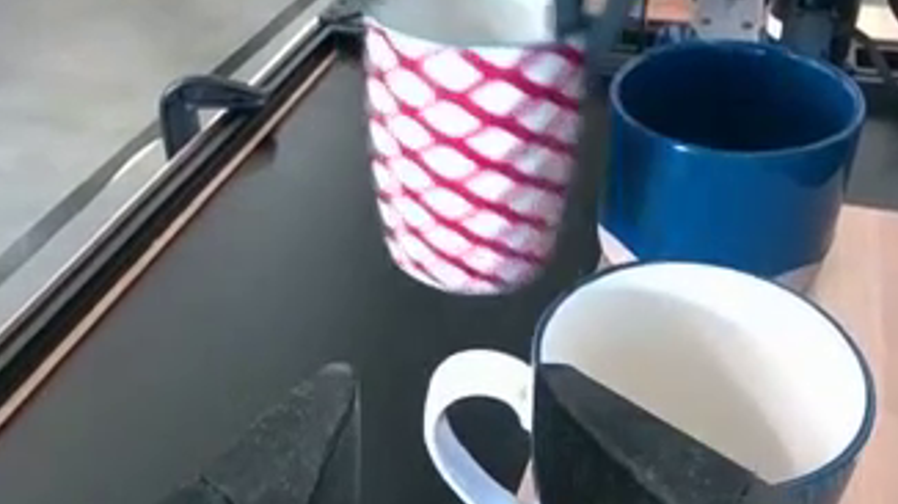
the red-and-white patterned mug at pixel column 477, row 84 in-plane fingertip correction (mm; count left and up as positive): -27, 4
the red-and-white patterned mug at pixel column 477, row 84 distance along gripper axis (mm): 205
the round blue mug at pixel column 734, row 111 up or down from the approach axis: down
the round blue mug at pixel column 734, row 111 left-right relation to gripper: right
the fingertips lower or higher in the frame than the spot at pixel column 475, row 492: higher
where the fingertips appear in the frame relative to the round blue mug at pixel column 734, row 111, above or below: below
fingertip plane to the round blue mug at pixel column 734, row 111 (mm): 331
